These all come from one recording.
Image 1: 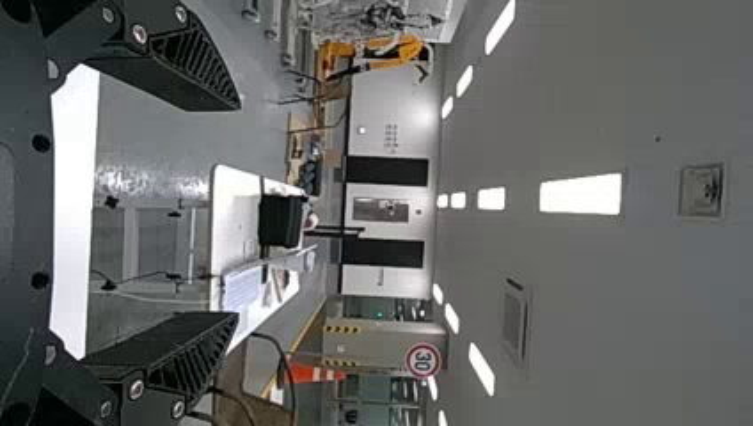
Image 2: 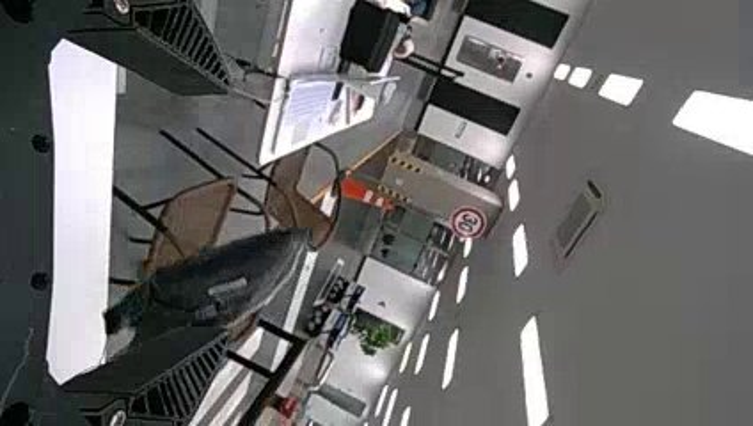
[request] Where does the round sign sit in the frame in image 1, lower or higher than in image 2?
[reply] lower
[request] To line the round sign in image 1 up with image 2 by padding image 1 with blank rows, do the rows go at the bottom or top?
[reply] bottom
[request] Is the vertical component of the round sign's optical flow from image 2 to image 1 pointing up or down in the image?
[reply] down
